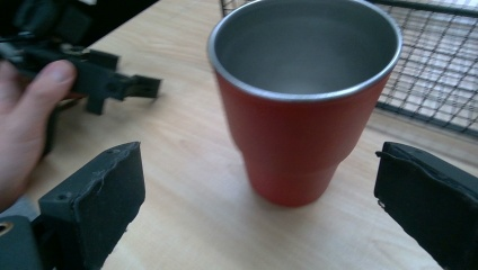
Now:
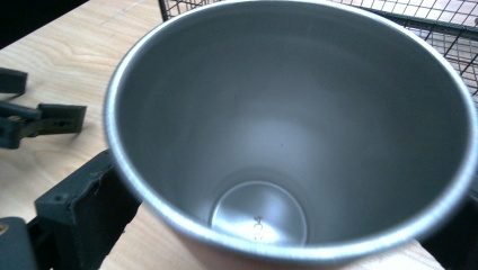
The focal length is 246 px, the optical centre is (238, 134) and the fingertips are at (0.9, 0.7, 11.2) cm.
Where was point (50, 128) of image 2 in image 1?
[140, 92]
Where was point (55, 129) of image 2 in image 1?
[143, 93]
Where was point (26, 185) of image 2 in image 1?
[123, 131]
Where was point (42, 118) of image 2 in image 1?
[137, 83]
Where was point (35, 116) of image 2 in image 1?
[133, 81]
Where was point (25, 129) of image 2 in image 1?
[128, 89]
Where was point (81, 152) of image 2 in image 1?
[157, 112]
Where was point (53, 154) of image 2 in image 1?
[138, 113]
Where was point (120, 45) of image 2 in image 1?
[184, 35]
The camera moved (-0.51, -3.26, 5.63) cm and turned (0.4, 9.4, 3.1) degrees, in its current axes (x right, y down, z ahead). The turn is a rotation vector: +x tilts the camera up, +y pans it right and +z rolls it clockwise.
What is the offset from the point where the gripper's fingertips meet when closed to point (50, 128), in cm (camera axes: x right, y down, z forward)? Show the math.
Same point in image 1: (140, 92)
Lens distortion: small
Corrected for the turn = (140, 92) rotated by (-0.4, -9.4, -3.1) degrees = (87, 97)
Shift in x = 87 - 50 = 37 px
Pixels from centre = 87 - 238 = -151 px
Depth = (focal length * move right - pixels from centre * move ahead) / shift = (246 * (-0.51) - (-151) * 5.63) / 37 = (-125.46 - (-850.13)) / 37 = 724.67 / 37 = 19.6 cm
Right of the camera ~ -15.2 cm
Down from the camera ~ -0.5 cm
Offset = (right, down, depth) - fingertips = (-15.2, -0.5, 19.6) - (0.9, 0.7, 11.2) = (-16.1, -1.2, 8.4) cm
Would closing now pinch that exact spot? no
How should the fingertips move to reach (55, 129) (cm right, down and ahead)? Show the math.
Same point in image 1: (143, 93)
Lens distortion: small
Corrected for the turn = (143, 93) rotated by (-0.4, -9.4, -3.1) degrees = (91, 98)
Shift in x = 91 - 55 = 36 px
Pixels from centre = 91 - 238 = -147 px
Depth = (focal length * move right - pixels from centre * move ahead) / shift = (246 * (-0.51) - (-147) * 5.63) / 36 = (-125.46 - (-827.61)) / 36 = 702.15 / 36 = 19.5 cm
Right of the camera = (x - centre x) * depth / focal length = (55 - 238) * 19.5 / 246 = -14.5 cm
Down from the camera = (y - centre y) * depth / focal length = (129 - 134) * 19.5 / 246 = -0.4 cm
Offset = (right, down, depth) - fingertips = (-14.5, -0.4, 19.5) - (0.9, 0.7, 11.2) = (-15.4, -1.1, 8.3) cm
Would closing now pinch that exact spot? no
